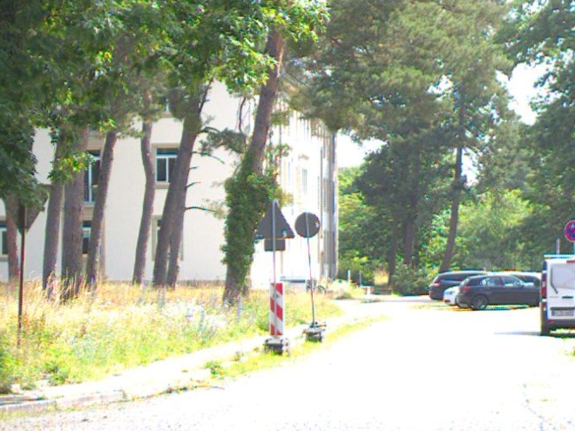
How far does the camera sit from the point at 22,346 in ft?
126

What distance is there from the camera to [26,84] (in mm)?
35844

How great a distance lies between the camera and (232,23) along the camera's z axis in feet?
119

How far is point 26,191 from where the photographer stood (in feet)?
123

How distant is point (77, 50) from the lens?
3488cm

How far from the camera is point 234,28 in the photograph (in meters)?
36.4

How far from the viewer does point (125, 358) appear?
146 ft

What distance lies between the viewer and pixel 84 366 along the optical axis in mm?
40559

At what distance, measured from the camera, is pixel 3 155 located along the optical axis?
3705cm
